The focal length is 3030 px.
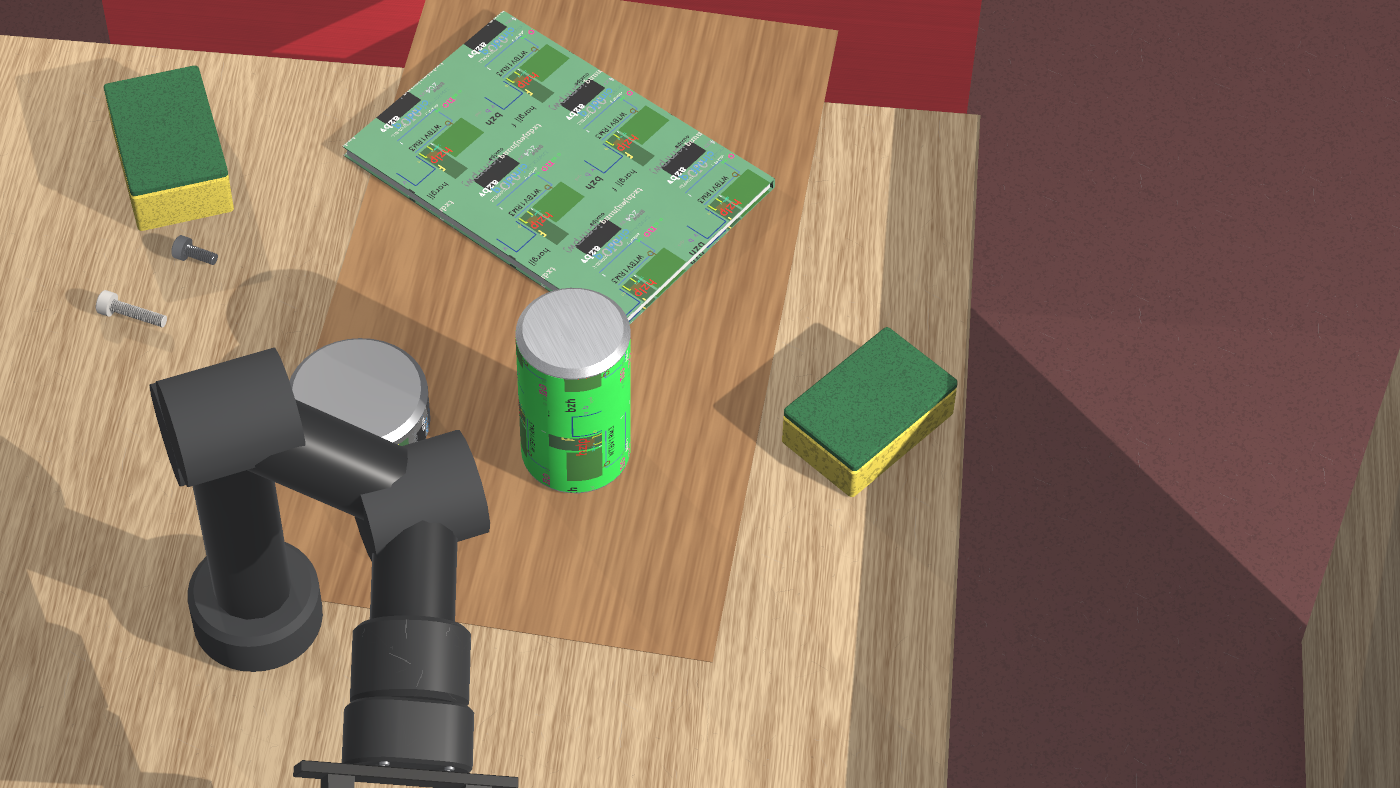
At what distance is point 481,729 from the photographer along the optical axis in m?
1.717

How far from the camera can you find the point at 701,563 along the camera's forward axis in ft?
5.859

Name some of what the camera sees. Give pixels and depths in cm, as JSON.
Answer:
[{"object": "bolt", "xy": [112, 305], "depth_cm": 188.1}, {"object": "book", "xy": [559, 167], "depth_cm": 195.5}]

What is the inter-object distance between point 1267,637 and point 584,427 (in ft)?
3.050

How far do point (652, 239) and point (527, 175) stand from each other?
0.316ft

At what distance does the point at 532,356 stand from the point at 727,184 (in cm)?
27.7

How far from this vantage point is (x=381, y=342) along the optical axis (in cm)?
183.5

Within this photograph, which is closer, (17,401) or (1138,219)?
(17,401)

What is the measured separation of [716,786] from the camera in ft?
5.569

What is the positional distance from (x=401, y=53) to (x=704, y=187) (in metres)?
0.619

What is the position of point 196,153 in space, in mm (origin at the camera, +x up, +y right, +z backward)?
(152, -318, -1916)

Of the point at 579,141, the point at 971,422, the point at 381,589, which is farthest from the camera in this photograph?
the point at 971,422

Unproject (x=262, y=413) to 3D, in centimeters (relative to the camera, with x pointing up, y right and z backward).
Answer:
(-1.0, -21.9, -151.9)

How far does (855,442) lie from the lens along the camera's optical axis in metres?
1.799

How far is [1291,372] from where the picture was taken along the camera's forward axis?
266.1 cm

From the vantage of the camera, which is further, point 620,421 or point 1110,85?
point 1110,85

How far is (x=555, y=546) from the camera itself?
1.791 meters

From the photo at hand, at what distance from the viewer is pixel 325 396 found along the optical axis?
5.939 ft
